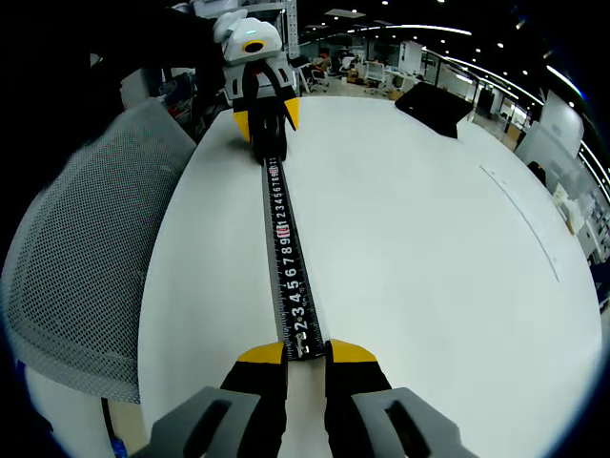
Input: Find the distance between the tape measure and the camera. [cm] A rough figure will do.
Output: The depth is 13 cm.
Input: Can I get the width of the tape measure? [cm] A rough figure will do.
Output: roughly 3 cm
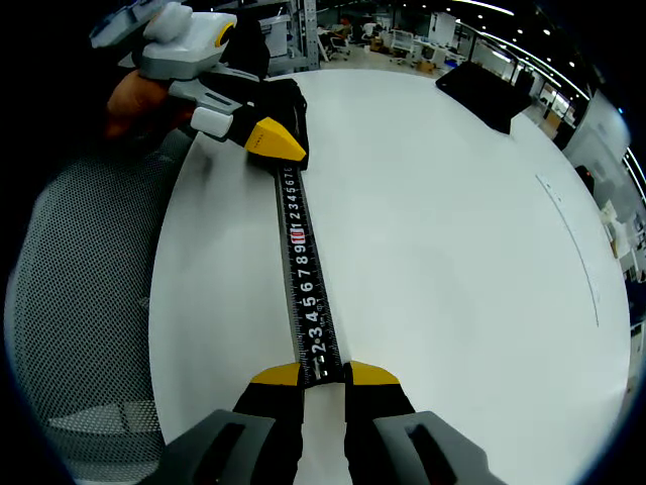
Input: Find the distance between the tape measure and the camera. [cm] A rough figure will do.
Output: The depth is 12 cm.
